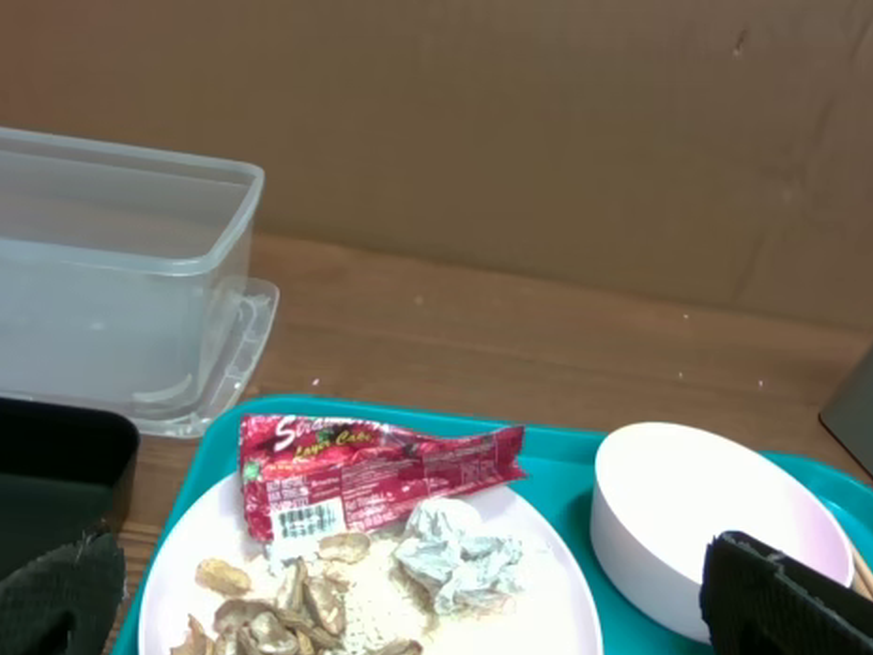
Question: tool tip to the plate at (207, 535), distance please
A rough figure will do.
Answer: 8 inches.

Question: Lateral shift needed to align the end effector with the white bowl at (686, 488)? A rough figure will do.
Answer: Right 6 inches.

Question: How far forward along the approach axis does the white bowl at (686, 488) sit relative to the gripper's fingertips? A rough figure will do.
Answer: 8 inches.

Question: How far back from the lens is the red snack wrapper at (340, 472)? A rough figure will do.
Answer: 11 inches.

Question: In this wrist-cam shot, is the red snack wrapper at (340, 472) on the left or the right side of the fingers?
Answer: Left.

